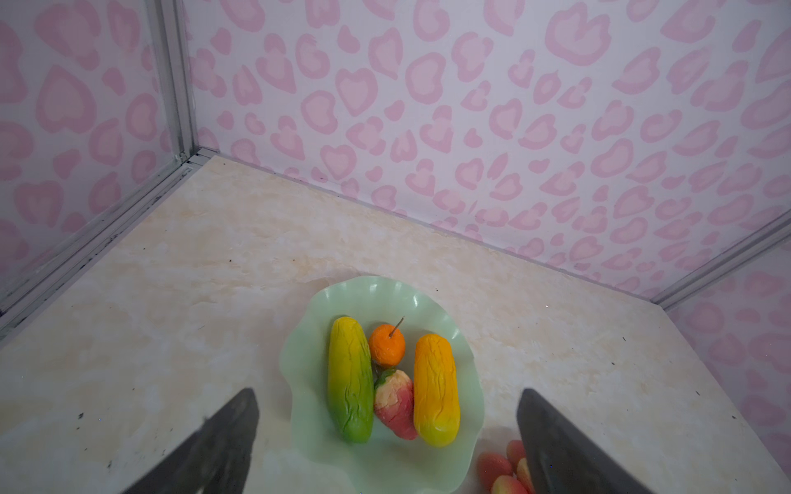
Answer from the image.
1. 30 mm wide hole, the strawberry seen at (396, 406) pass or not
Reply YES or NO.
NO.
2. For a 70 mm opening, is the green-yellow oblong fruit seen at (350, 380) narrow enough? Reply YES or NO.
YES.
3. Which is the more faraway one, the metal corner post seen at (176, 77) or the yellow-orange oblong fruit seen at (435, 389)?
Looks like the metal corner post.
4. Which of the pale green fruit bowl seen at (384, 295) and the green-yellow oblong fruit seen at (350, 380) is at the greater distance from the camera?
The pale green fruit bowl, I'd say.
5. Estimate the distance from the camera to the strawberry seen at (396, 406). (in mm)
297 mm.
